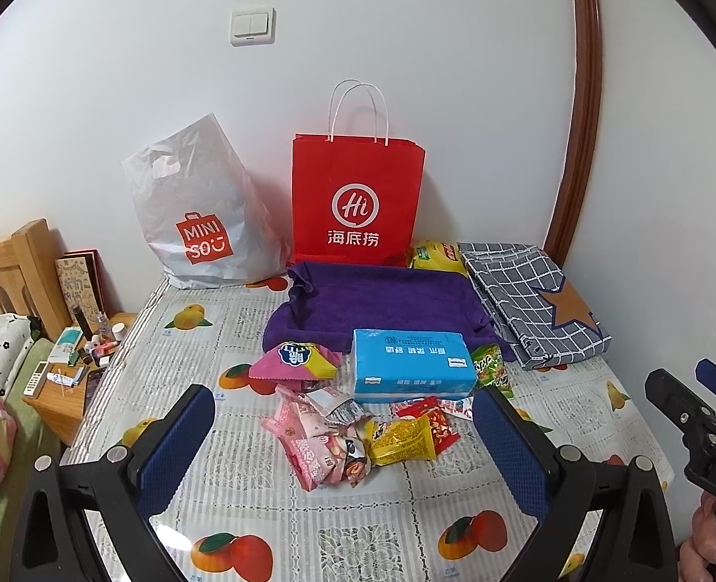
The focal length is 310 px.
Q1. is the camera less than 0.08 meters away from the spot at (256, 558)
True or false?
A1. false

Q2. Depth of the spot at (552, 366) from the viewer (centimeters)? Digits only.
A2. 45

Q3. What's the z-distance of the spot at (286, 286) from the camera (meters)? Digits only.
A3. 0.58

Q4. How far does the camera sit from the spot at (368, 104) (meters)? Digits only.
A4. 0.55

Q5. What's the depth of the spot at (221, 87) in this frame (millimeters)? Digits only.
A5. 484

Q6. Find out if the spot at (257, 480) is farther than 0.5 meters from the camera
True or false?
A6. false

